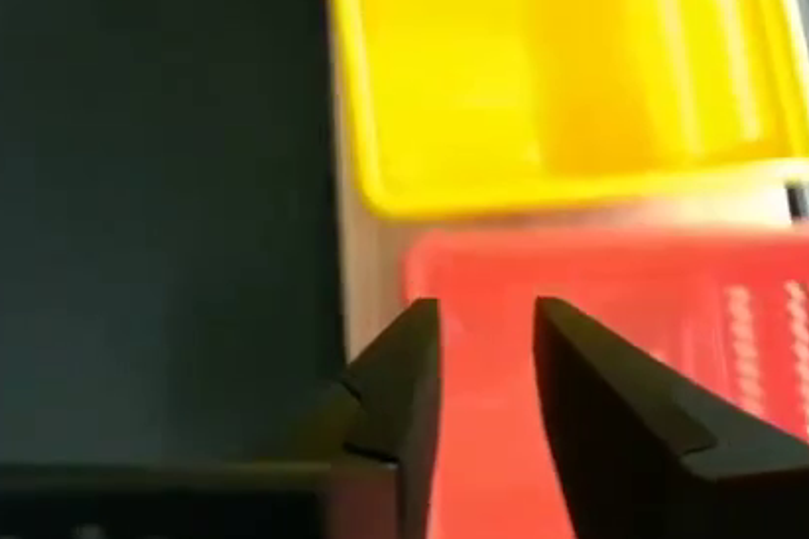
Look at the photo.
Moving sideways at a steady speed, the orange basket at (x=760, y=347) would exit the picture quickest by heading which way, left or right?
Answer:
Right.
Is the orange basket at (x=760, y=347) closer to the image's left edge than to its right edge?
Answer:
No.
